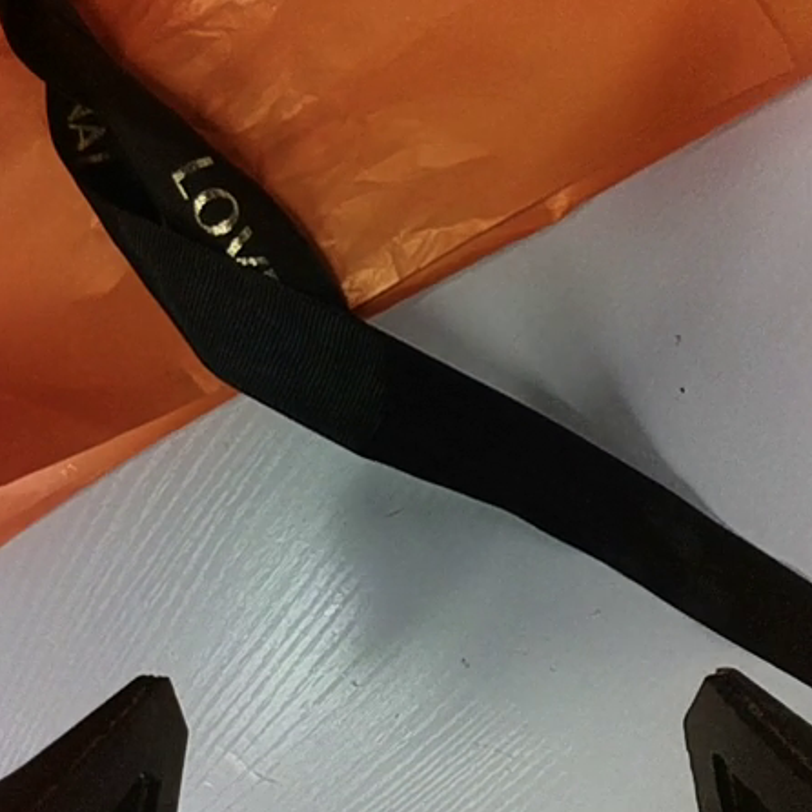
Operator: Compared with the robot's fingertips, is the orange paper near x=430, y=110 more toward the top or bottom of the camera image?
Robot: The orange paper near x=430, y=110 is nearer the top of the camera image than the robot's fingertips.
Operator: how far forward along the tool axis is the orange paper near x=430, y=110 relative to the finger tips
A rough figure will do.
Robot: Looks like 7 centimeters.
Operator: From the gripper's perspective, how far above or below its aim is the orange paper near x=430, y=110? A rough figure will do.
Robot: Jog 9 centimeters up.
